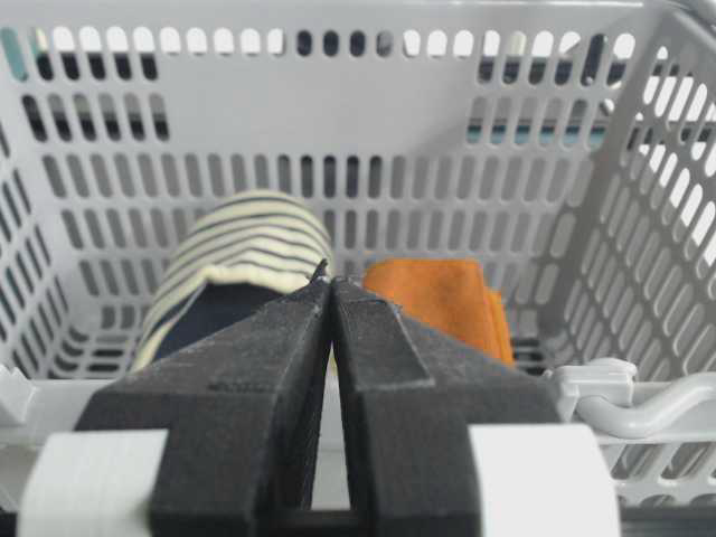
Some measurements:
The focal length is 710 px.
Prompt: Which one is more in the foreground, the point at (693, 300) or the point at (380, 255)?
Response: Between the point at (693, 300) and the point at (380, 255), the one closer to the camera is the point at (693, 300).

Prompt: Which one is more in the foreground, the point at (253, 101) or the point at (700, 324)?
Response: Between the point at (253, 101) and the point at (700, 324), the one closer to the camera is the point at (700, 324).

Prompt: Is the gap between the camera and the point at (636, 298) smaller than 20 centimetres? Yes or no?
Response: no

Prompt: How far is it from the point at (253, 101) over to the point at (700, 324)? Use cm.
Response: The distance separating the point at (253, 101) and the point at (700, 324) is roughly 28.2 centimetres.

Prompt: What is the depth value of the point at (474, 319)? Use cm.
Response: The distance from the camera to the point at (474, 319) comes out to 40.9 centimetres.

Prompt: What depth would a depth sensor at the camera report for the point at (547, 21)? Use cm.
Response: The z-distance from the camera to the point at (547, 21) is 40.4 centimetres.

Prompt: What distance separates the point at (636, 298) from the point at (547, 21)? Use cm.
Response: The point at (636, 298) and the point at (547, 21) sit about 17.5 centimetres from each other.

